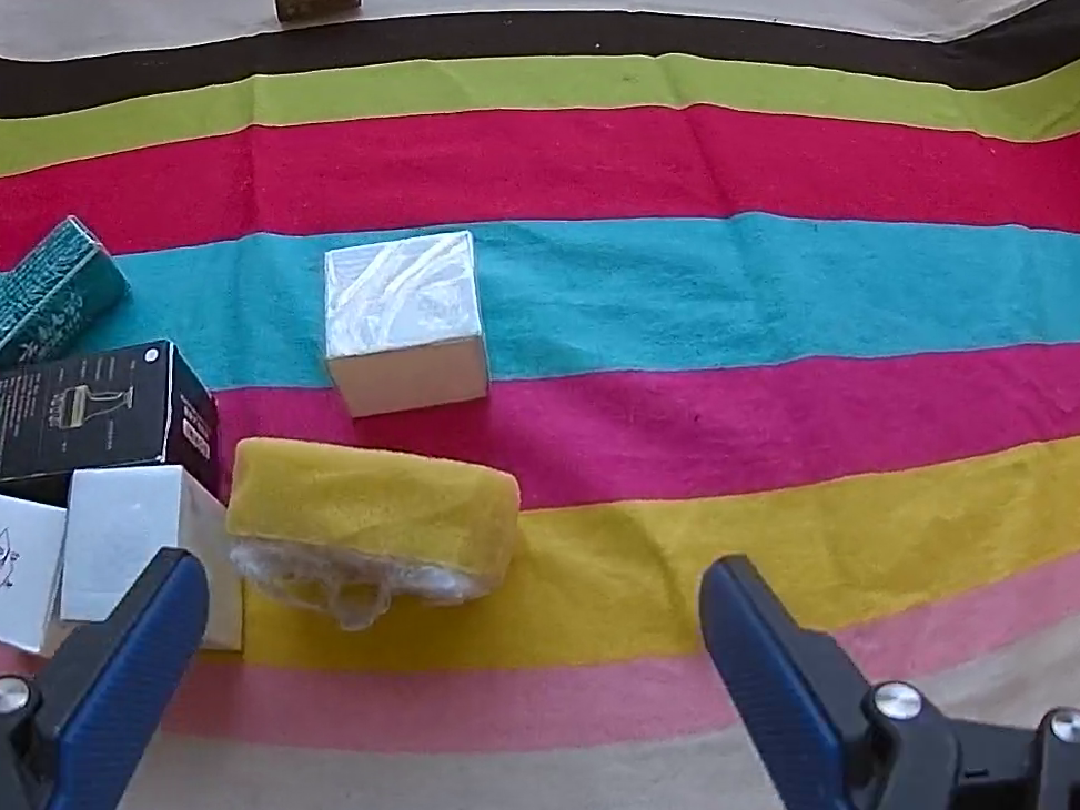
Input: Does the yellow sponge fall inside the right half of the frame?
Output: No
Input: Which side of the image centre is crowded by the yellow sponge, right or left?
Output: Left
